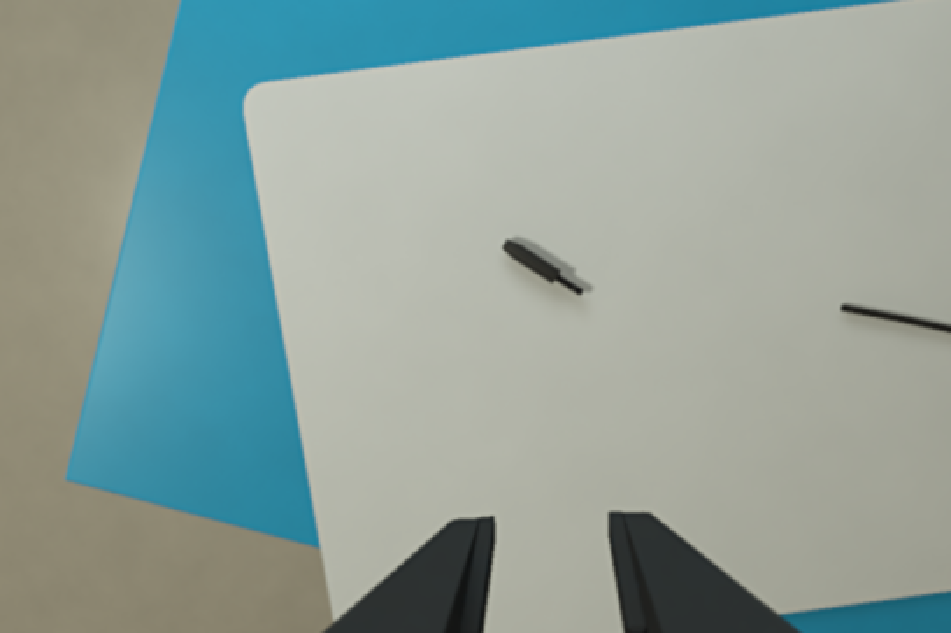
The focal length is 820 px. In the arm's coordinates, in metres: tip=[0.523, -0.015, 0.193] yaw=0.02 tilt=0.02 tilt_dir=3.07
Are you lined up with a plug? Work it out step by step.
Plug: pixel (537, 265)
Spot straight below the gripper: (556, 270)
Gap right in the image: about -0.008 m
Gap up in the image: about 0.003 m
Image right, in the arm's axes = (cos(yaw), sin(yaw)) = (cos(0.02), sin(0.02)) = (1.000, 0.020)
Image up, in the arm's axes = (-sin(yaw), cos(yaw)) = (-0.020, 1.000)
Move = gap right * image right + gap up * image up = -0.008 * (1.000, 0.020) + 0.003 * (-0.020, 1.000) = (-0.008, 0.003) m
New position = tip + move = (0.523, -0.015) + (-0.008, 0.003) = (0.515, -0.012) m
Length of the move = sqrt((-0.008)^2 + 0.003^2) = 0.009 m
Lined up (within 0.02 m)? 0.009 < 0.02, so yes
